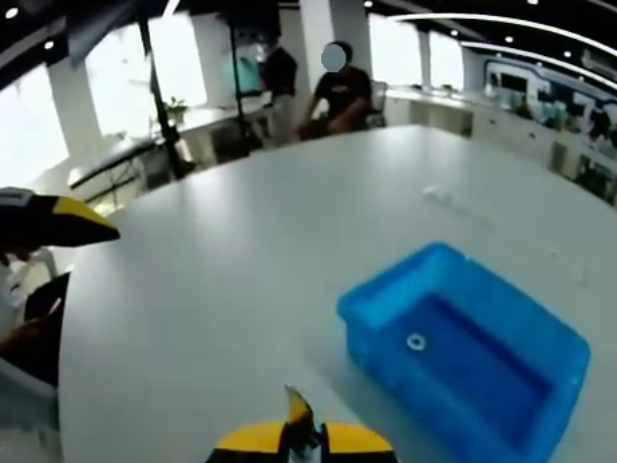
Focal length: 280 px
> Compare the depth of point (x=311, y=62) and point (x=337, y=70). Which is farther? Answer in a sentence.
Point (x=311, y=62) is deeper.
> Compare the depth of point (x=78, y=312) and point (x=192, y=234). Which is farther? Answer in a sentence.
Point (x=192, y=234) is deeper.
> Compare the depth of point (x=138, y=151) and point (x=457, y=331). Which is farther? Answer in a sentence.
Point (x=138, y=151) is deeper.
> Checking: how far is point (x=407, y=72) from my camera right now? Give it in cm. Tell me briefly.
Around 412.9 centimeters.
